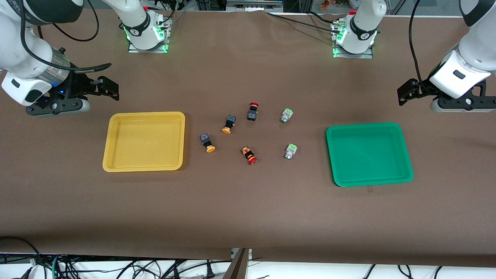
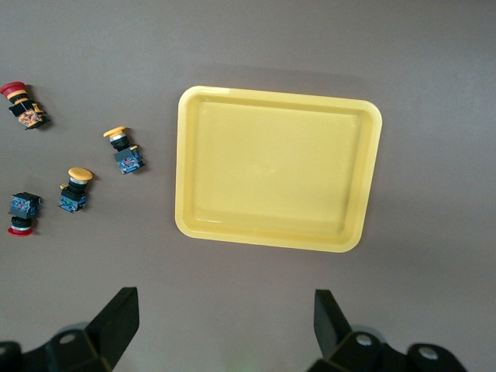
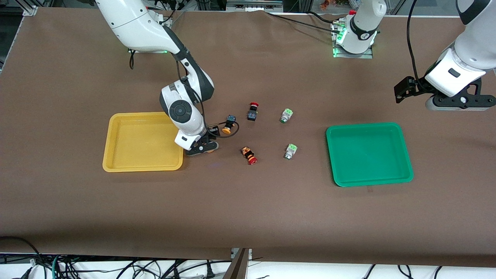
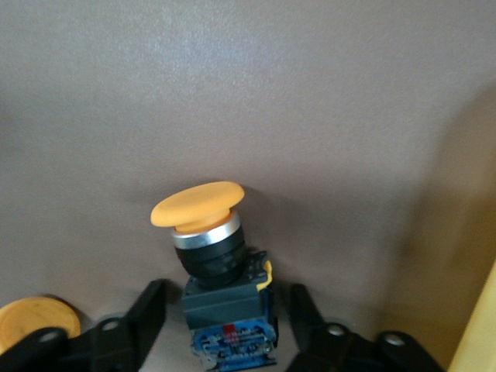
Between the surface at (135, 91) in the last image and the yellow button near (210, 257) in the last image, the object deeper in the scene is the surface at (135, 91) in the last image.
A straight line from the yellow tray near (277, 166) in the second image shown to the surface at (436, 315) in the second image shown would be 43.1 centimeters long.
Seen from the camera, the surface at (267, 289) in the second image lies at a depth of 59.1 centimeters.
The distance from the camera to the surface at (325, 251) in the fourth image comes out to 14.3 centimeters.
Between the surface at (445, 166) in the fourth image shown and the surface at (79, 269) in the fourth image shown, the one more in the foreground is the surface at (445, 166) in the fourth image shown.
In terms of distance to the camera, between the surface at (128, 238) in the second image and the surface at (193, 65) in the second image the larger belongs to the surface at (128, 238) in the second image.
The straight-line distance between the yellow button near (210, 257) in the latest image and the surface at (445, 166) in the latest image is 10.9 centimeters.
